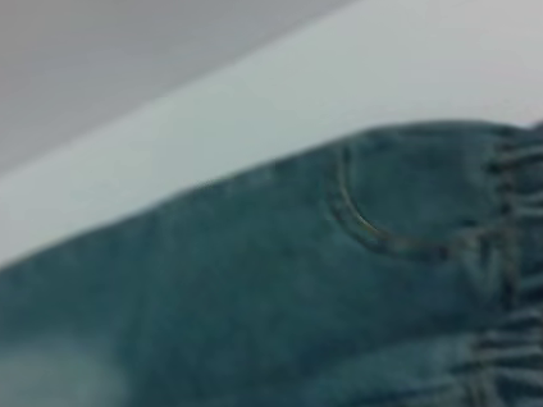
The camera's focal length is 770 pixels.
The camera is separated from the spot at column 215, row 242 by 0.388 meters.
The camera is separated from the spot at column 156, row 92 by 0.492 meters.
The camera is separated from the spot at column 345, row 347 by 0.314 meters.
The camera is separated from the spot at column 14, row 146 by 0.528 meters.
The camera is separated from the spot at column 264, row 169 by 0.397 meters.
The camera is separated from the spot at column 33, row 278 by 0.457 meters.
